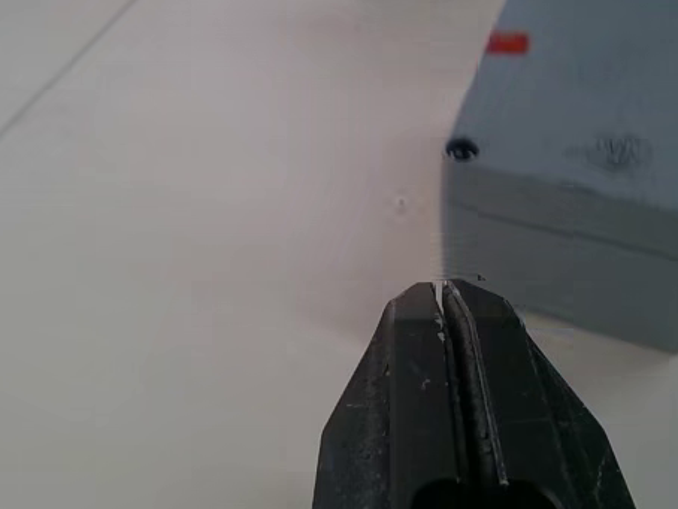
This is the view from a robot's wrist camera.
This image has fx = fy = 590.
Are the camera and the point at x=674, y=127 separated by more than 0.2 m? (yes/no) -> No
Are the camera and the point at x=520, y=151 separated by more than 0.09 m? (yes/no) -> Yes
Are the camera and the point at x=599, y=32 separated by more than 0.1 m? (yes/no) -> Yes
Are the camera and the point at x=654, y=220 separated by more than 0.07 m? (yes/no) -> Yes
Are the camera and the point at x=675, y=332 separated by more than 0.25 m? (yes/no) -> No
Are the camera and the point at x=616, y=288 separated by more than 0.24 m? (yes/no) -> No
